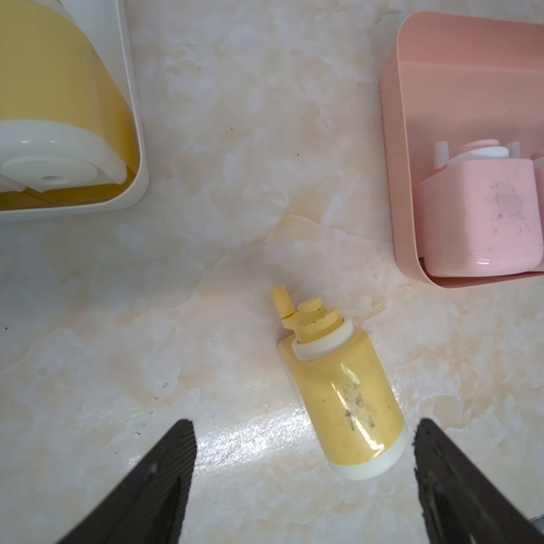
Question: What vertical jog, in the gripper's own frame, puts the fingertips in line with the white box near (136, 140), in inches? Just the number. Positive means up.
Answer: 2.7

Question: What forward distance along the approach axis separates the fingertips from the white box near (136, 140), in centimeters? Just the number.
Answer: 13.0

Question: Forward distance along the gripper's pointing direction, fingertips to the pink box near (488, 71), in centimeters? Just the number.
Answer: 25.2

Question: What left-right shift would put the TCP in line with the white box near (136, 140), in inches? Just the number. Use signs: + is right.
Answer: -4.0

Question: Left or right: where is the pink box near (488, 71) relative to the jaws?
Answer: right

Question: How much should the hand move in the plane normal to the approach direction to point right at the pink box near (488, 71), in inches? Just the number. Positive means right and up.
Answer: [6.4, 4.3]

